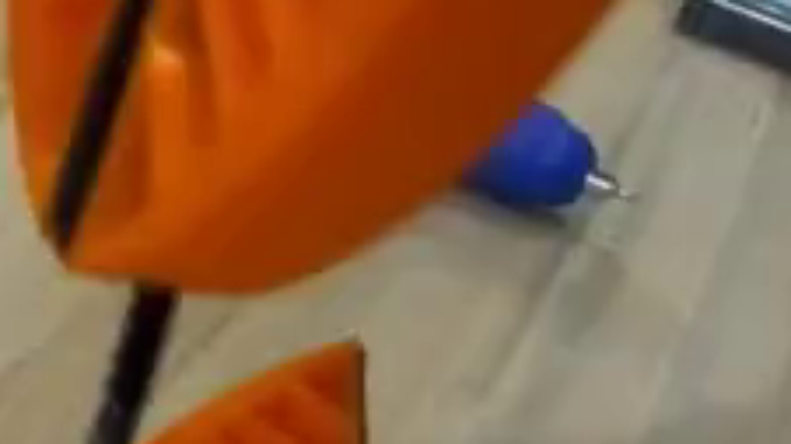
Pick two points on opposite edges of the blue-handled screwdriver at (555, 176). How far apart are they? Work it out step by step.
Actual size ≈ 4.0 cm
Endpoints: (526, 208), (590, 139)
Apparent size = √((590 - 526)² + (208 - 139)²) = 94 px
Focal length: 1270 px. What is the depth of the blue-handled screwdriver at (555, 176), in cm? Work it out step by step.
Distance from the camera = focal length × actual size / apparent size = 1270 × 4.0 / 94 = 54.0 cm
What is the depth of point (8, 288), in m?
0.43
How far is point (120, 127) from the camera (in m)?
0.11
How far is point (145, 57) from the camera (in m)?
0.11
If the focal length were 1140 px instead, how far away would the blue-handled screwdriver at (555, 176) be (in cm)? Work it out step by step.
Distance from the camera = focal length × actual size / apparent size = 1140 × 4.0 / 94 = 48.5 cm
